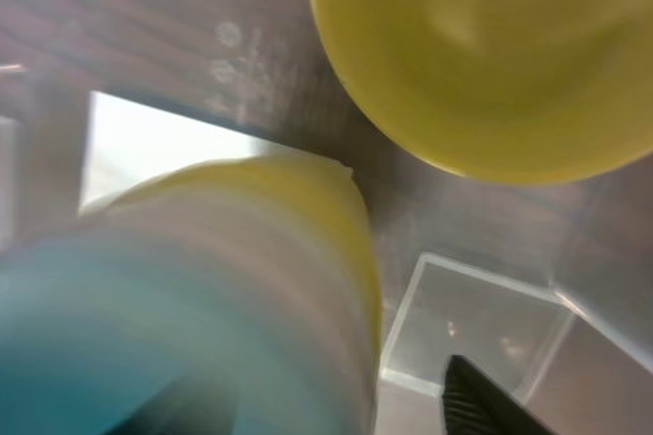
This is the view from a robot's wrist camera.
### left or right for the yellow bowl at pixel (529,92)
Right.

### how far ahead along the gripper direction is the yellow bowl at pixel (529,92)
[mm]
95mm.

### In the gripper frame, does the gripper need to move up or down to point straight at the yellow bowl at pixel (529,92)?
Up.

